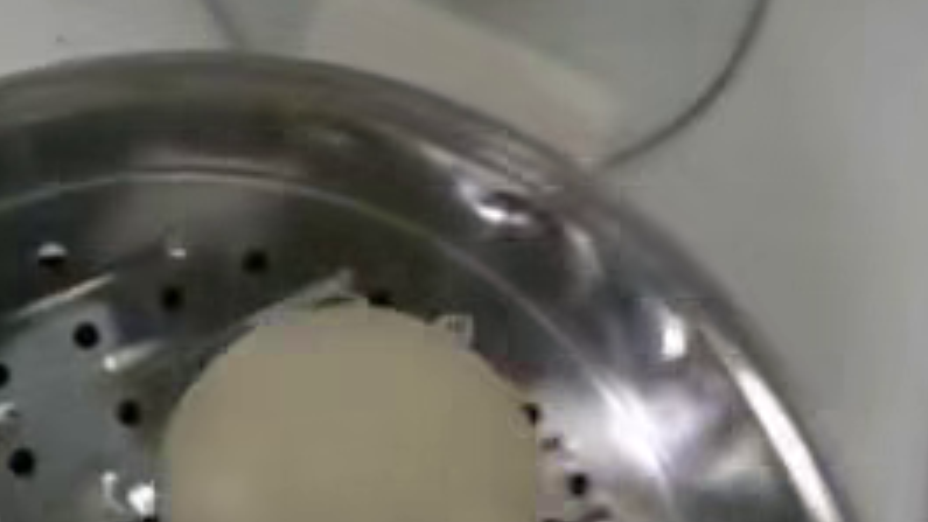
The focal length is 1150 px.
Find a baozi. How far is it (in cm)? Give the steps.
Pixel: (337, 485)
Edge pixels: (159, 474), (541, 474)
Apparent size = 541 - 159 = 382 px
Actual size ≈ 7.6 cm
Distance = focal length * actual size / apparent size = 1150 * 7.6 / 382 = 22.9 cm
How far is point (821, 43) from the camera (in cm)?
52.2
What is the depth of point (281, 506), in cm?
21.5
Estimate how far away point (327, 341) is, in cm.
23.4
